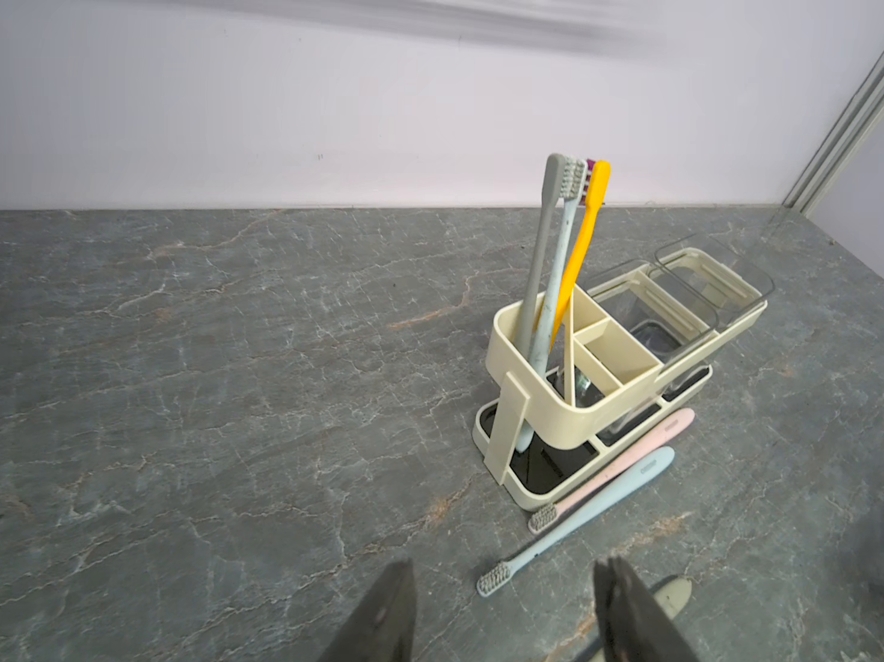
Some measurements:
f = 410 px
For alignment with the pink toothbrush seen at (637, 450), would you move the gripper left or right?
=> Right.
distance left right from fingers to the cream toothbrush holder seen at (602, 376)? No need to be exact.
=> Right: 6 centimeters.
